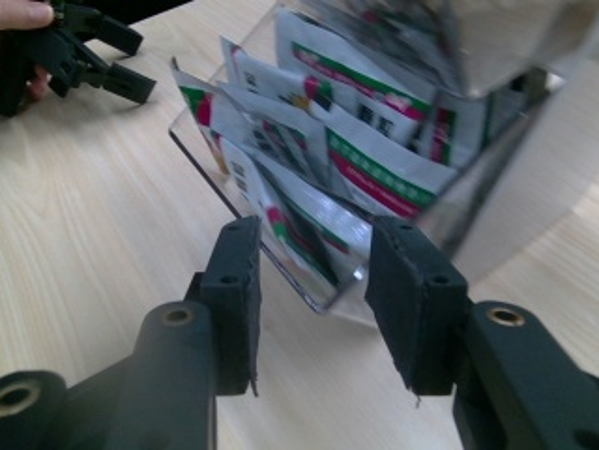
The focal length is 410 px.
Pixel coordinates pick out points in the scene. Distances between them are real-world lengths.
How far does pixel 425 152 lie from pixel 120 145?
9.94 inches

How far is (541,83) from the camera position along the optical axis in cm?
13.1

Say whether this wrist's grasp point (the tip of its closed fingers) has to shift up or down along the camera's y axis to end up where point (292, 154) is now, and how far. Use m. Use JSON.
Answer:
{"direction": "up", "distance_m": 0.037}

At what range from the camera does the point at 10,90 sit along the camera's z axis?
1.115 ft

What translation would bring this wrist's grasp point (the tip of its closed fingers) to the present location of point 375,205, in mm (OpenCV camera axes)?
(26, -14, 46)

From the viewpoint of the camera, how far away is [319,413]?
7.44 inches

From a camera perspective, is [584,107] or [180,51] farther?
[180,51]

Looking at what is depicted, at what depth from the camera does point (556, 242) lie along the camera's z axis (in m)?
0.238

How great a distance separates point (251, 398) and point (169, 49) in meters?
0.357

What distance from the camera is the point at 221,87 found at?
0.190m

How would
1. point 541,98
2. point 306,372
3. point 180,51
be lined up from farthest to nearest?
point 180,51 > point 306,372 > point 541,98

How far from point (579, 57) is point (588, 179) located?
124 millimetres

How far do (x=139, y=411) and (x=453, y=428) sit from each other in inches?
6.72

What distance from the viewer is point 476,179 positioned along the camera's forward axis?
0.140 meters

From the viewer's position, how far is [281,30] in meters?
0.158

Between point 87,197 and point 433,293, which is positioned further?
point 87,197

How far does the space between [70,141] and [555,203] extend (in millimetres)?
345

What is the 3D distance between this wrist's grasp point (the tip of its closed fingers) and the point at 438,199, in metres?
0.046

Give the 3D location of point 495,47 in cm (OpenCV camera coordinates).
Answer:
(5.3, -4.8, 11.3)

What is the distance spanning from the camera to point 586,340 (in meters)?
0.202

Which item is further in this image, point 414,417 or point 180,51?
point 180,51

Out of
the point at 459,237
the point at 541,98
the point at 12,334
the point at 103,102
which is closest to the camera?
the point at 541,98

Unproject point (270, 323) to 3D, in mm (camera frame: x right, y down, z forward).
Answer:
(-16, 52, 217)

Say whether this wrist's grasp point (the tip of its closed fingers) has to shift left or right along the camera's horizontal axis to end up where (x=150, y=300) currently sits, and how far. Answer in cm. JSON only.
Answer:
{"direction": "left", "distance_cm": 8.9}

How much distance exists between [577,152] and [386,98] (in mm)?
94

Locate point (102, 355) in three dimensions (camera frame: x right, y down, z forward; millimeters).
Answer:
(-105, 69, 211)

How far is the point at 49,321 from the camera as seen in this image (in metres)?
0.226
